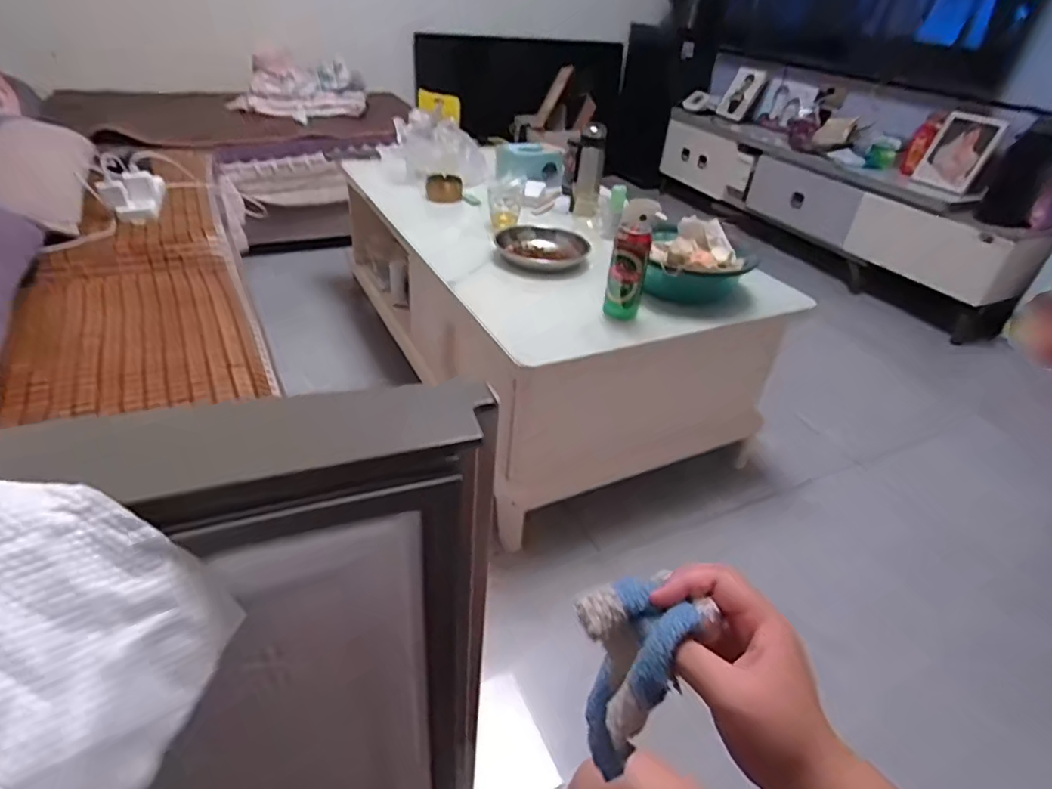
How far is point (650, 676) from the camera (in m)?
0.298
